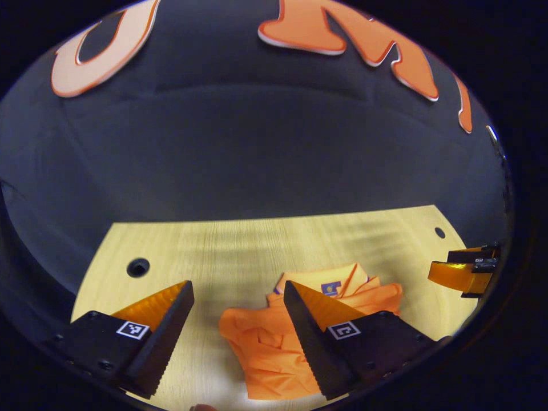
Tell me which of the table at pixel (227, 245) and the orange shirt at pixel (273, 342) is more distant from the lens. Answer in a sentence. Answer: The more distant is the table.
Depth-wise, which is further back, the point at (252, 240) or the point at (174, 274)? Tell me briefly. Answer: The point at (252, 240), I'd say.
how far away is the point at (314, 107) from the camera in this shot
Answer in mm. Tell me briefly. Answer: 237 mm, roughly.
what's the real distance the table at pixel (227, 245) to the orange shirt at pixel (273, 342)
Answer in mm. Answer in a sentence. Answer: I get 229 mm.
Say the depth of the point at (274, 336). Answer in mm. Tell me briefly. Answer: Maybe 224 mm.
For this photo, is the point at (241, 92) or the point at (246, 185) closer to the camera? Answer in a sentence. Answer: Pretty sure it's the point at (241, 92).
